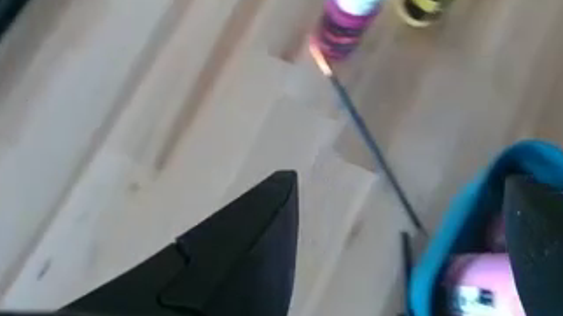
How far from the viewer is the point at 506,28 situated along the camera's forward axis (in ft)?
1.431

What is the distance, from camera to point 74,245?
389 mm

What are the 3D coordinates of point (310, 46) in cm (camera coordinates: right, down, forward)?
(2.2, -8.4, 42.1)

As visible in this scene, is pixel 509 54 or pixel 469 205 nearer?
pixel 469 205

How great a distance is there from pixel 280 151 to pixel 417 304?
5.54 inches

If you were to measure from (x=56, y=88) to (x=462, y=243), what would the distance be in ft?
0.954

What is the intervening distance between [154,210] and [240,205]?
1.031ft

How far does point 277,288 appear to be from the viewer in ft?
0.289

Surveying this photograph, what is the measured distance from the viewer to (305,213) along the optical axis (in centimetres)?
40.2

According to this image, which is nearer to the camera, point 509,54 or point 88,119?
point 88,119

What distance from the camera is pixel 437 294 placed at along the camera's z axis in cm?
36.0

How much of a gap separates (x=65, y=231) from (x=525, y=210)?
350 mm

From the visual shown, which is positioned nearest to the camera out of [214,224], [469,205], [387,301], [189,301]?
[189,301]

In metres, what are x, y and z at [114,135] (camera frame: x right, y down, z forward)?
(-0.111, -0.016, 0.401)

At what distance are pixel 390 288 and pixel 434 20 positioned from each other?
0.685 feet

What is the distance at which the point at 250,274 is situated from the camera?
2.90 inches

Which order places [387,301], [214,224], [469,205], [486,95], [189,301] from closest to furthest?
[189,301] < [214,224] < [469,205] < [387,301] < [486,95]

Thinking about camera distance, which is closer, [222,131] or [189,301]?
[189,301]

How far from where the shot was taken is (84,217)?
39.2 centimetres

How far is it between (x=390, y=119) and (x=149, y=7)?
194mm

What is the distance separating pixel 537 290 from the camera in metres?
0.088

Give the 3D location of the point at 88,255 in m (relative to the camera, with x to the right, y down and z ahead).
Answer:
(-0.122, 0.062, 0.389)

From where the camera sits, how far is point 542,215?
0.084 metres
